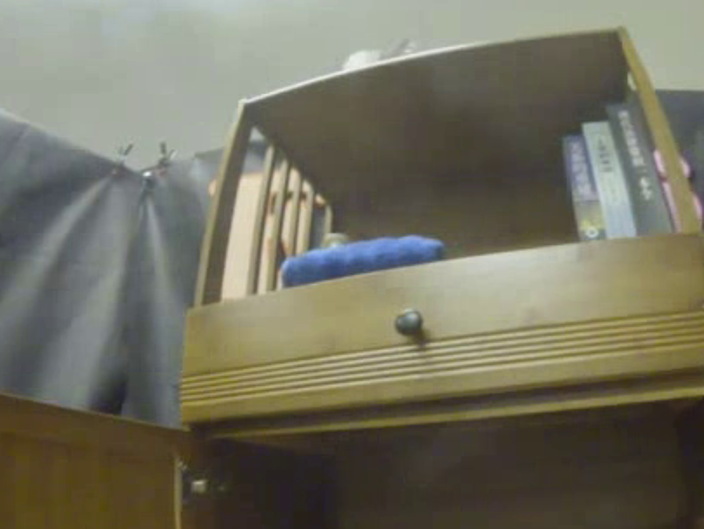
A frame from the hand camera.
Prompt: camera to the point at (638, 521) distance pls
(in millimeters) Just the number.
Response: 702

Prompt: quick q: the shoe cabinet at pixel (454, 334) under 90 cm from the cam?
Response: Yes

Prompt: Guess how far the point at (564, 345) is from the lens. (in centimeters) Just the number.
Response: 45.1

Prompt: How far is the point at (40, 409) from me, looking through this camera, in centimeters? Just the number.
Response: 43.7

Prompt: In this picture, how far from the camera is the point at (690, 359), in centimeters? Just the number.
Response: 40.8

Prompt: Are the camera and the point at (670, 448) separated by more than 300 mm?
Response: Yes

